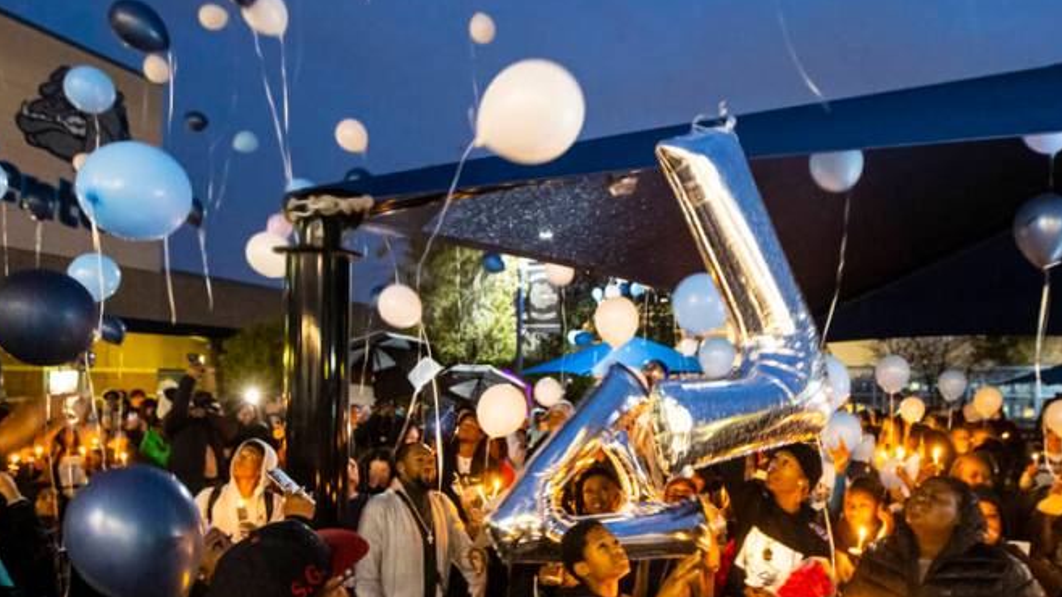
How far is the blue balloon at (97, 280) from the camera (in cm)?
394.5
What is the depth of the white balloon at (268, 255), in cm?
498.8
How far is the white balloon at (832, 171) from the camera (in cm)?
424.2
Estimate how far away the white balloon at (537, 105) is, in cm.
200.4
